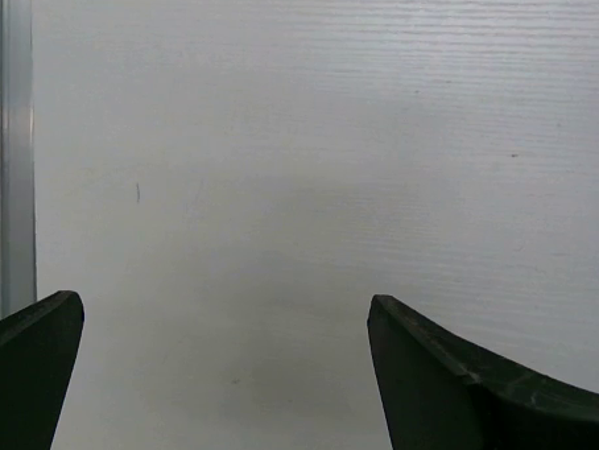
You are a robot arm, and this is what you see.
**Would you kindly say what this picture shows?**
It shows two dark gripper fingers over a mostly bare, pale surface, with a grey metallic strip along the left edge.

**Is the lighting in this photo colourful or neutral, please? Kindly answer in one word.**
Neutral

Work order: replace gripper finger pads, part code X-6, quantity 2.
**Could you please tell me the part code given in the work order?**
X-6

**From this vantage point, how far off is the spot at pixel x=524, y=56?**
About 289 mm.

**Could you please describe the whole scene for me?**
The view looks onto a plain, pale grey-white surface with faint horizontal lines and a few small dark marks. A silvery metallic strip runs down the left edge, and two dark gripper fingers reach in from the lower left and lower right. Nothing is being held between the fingers.

